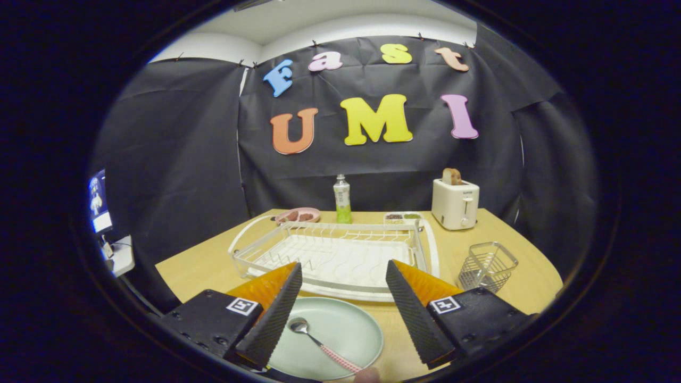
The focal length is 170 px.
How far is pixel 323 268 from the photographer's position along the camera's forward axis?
14.72 inches

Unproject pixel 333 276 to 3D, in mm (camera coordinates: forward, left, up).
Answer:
(338, 27, -208)

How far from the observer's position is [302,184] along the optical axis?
992 millimetres

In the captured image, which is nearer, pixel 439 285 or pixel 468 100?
pixel 439 285

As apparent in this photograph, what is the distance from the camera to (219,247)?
48.6 centimetres

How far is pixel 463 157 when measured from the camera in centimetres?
71.1

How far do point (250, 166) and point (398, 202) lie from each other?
983mm

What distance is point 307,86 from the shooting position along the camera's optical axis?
853mm

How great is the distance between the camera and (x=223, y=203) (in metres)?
0.884

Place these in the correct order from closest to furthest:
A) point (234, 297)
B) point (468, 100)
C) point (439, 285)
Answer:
1. point (234, 297)
2. point (439, 285)
3. point (468, 100)

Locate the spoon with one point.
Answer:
(322, 344)

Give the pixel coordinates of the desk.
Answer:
(533, 267)

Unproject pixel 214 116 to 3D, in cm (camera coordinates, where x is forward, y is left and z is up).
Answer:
(72.2, 84.0, 57.8)

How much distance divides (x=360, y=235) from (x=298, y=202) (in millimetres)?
610

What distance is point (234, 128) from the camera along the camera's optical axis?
3.040ft

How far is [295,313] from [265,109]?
126.7 cm

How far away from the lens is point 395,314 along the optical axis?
0.658 ft

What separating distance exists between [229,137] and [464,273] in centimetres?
135.5

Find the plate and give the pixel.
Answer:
[351, 330]

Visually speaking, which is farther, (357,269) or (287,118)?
(287,118)
